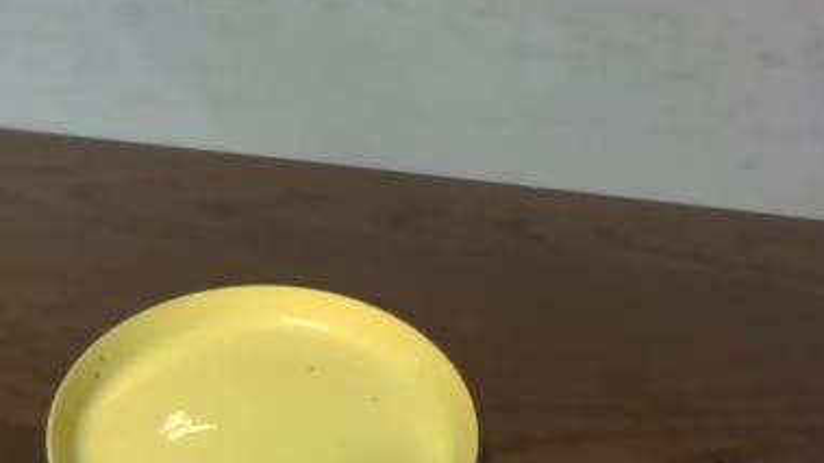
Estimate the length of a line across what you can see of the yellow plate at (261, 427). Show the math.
Real size ≈ 18.3 cm
Opposite edges: (48, 440), (477, 440)
Size in the image = 477 − 48 = 429 px
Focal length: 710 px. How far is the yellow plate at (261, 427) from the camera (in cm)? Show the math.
Depth = focal length × real size / size in the image = 710 × 18.3 / 429 = 30.3 cm
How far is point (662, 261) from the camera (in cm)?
51.7
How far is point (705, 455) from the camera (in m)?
0.347
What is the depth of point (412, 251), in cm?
50.0
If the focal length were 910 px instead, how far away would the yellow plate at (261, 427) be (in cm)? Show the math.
Depth = focal length × real size / size in the image = 910 × 18.3 / 429 = 38.8 cm
